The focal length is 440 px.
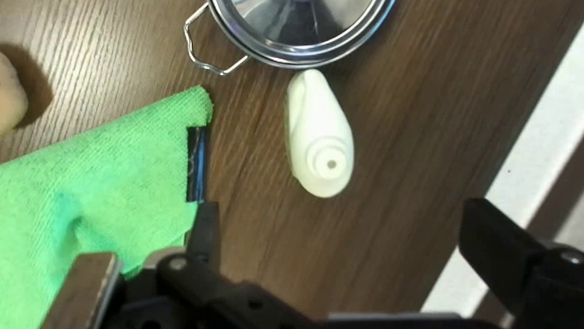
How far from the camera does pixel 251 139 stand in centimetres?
28.3

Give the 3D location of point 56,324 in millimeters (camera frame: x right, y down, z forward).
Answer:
(-47, 32, 87)

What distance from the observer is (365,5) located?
23.1 cm

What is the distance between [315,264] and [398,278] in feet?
0.20

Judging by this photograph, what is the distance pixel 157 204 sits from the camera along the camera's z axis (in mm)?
282

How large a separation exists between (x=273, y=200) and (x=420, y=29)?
0.457ft

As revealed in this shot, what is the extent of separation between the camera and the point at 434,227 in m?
0.31

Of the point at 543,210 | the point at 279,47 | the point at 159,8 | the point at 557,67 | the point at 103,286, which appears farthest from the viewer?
the point at 543,210

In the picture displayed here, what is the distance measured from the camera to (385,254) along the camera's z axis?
0.31 meters

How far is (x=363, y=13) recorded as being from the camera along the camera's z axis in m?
0.23

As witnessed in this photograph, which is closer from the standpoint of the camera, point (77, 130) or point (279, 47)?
point (279, 47)

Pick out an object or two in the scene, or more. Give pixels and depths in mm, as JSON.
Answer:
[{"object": "bottle", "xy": [321, 131], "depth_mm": 222}]

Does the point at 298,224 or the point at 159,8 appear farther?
the point at 298,224

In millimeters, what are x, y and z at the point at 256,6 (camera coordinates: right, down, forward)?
(-18, -81, 229)

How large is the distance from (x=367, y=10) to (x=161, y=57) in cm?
12.3

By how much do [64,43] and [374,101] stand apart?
7.52 inches

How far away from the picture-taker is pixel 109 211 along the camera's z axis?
0.28 m

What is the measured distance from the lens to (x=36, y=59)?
0.26 m
